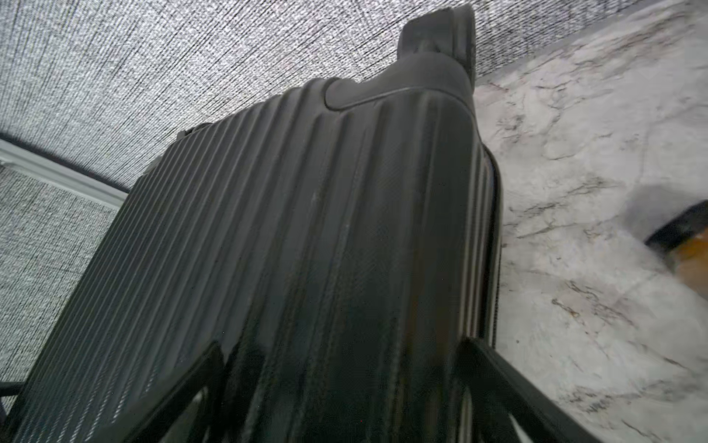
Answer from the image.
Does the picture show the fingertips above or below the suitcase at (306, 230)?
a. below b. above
a
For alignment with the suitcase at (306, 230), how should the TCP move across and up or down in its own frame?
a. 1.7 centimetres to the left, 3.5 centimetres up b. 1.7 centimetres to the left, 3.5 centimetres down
a
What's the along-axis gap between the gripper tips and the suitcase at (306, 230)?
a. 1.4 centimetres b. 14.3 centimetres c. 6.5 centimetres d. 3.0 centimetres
d
